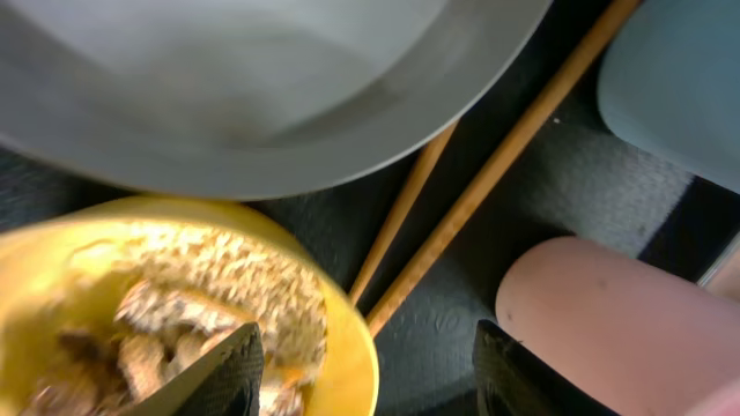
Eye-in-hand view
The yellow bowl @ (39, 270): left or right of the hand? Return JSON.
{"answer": "left"}
